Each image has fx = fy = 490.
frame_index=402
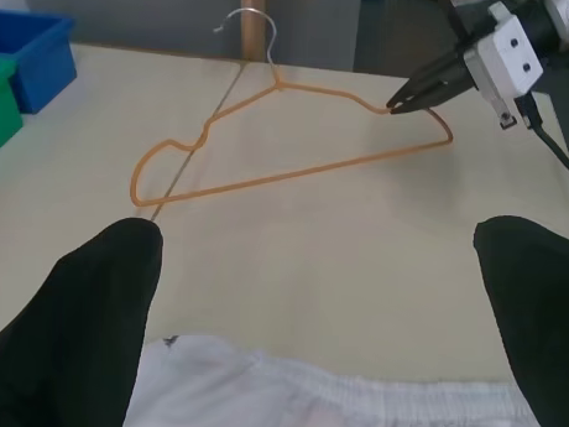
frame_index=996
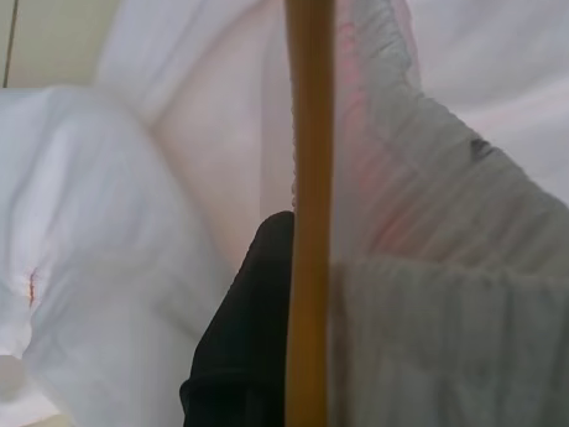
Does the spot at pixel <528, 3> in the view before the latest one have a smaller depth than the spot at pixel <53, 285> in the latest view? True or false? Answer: false
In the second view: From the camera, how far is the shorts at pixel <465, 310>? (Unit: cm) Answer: 9
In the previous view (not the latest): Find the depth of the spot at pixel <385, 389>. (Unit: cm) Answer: 31
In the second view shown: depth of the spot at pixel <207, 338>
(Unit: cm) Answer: 7
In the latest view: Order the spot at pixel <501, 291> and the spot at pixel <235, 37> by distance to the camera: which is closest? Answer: spot at pixel <501, 291>
